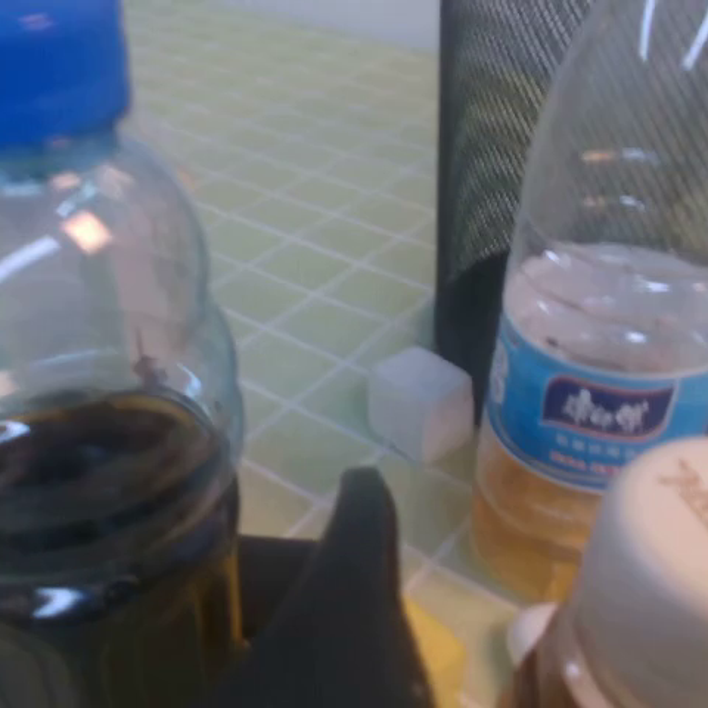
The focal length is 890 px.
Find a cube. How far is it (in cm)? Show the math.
Pixel: (419, 394)
Opposite edges: (369, 404), (472, 404)
Size in the image = 472 - 369 = 103 px
True size ≈ 4.9 cm
Distance = focal length · true size / size in the image = 890 · 4.9 / 103 = 42.3 cm
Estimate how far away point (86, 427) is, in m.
0.180
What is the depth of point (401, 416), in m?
0.414
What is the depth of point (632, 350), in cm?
24.8
